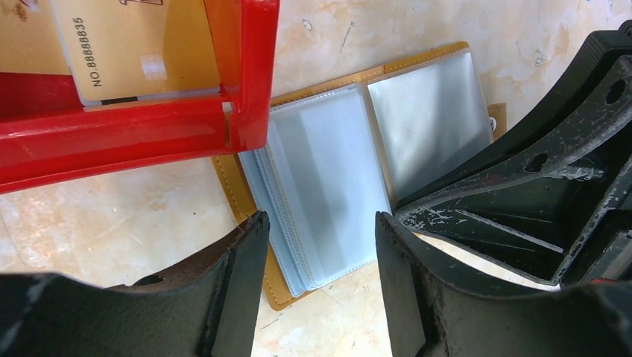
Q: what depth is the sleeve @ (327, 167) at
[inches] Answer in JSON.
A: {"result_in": 6.5}
